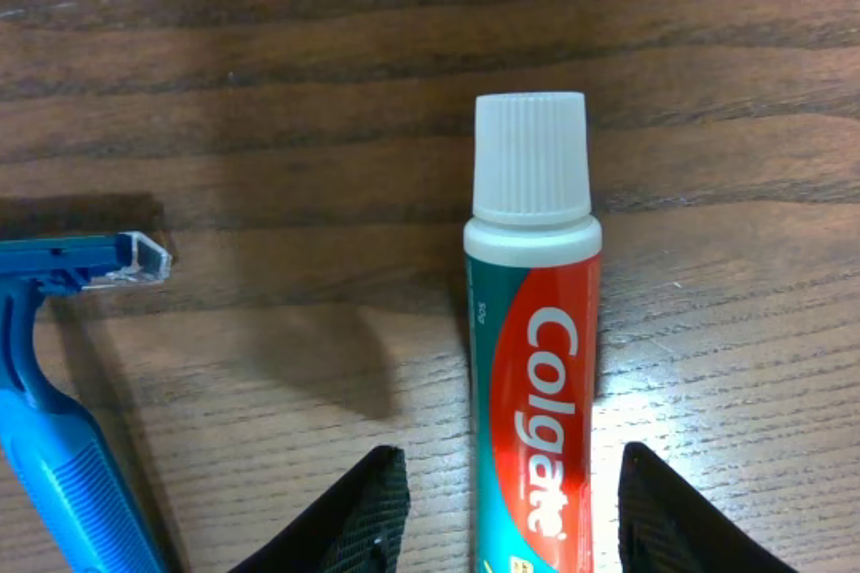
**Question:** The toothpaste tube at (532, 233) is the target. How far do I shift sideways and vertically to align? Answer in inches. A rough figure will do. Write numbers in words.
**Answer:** Right: zero inches, then up: two inches

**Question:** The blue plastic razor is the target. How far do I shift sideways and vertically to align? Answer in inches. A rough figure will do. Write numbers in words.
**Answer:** Left: three inches, then up: one inch

